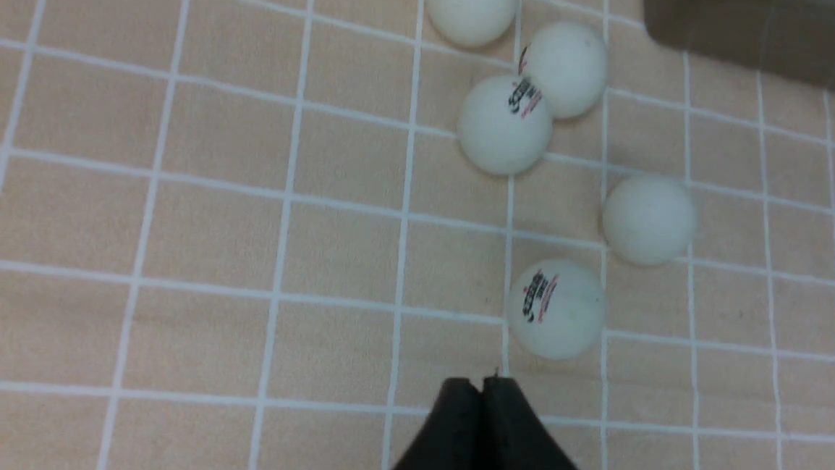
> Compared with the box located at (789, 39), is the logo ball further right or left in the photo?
left
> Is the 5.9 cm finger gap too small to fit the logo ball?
No.
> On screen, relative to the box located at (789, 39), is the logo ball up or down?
down
